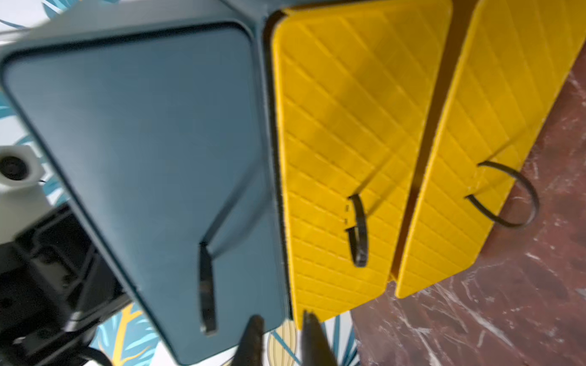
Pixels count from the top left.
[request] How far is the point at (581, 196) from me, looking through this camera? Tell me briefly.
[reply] The range from the camera to the point at (581, 196) is 156 mm.
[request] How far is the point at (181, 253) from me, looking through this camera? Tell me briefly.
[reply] The range from the camera to the point at (181, 253) is 129 mm.
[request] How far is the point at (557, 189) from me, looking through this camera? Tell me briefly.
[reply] The range from the camera to the point at (557, 189) is 165 mm.
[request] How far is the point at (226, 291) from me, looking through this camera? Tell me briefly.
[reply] The range from the camera to the point at (226, 291) is 154 mm.
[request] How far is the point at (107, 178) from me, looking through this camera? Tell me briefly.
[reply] The range from the camera to the point at (107, 178) is 98 mm.
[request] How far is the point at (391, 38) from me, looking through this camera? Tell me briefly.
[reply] The range from the camera to the point at (391, 38) is 101 mm.
